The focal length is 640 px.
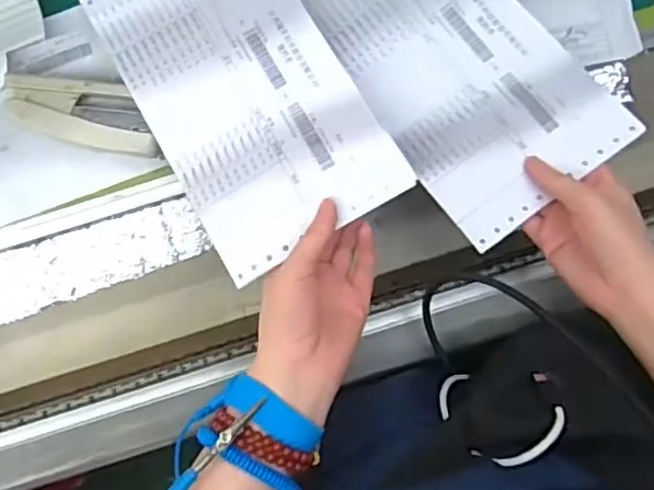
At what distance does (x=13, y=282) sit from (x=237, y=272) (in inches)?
10.78

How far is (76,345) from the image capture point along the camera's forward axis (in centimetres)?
60.7

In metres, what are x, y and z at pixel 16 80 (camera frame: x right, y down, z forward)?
(-0.222, -0.116, 0.427)

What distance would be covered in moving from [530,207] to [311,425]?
0.219 metres

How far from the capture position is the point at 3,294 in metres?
0.581

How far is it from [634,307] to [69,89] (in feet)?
1.292

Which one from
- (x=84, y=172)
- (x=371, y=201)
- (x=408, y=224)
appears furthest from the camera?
(x=408, y=224)

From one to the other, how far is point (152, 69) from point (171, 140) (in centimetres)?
5.4

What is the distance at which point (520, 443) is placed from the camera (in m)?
0.423

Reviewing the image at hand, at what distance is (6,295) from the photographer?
582mm

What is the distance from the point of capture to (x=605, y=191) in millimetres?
457

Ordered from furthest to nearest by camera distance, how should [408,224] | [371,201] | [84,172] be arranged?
[408,224] > [84,172] > [371,201]

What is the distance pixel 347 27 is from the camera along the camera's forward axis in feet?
1.554

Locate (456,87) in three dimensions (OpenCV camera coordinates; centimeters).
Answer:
(9.4, -11.8, 48.1)

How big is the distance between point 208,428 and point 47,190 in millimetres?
216

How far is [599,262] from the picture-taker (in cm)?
43.5

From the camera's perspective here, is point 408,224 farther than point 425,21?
Yes

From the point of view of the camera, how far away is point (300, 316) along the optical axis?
0.395 meters

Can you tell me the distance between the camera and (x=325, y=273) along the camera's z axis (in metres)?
0.438

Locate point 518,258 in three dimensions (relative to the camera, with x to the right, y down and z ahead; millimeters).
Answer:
(151, 7, 551)

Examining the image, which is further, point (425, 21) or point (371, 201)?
point (425, 21)

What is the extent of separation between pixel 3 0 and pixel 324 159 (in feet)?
0.869
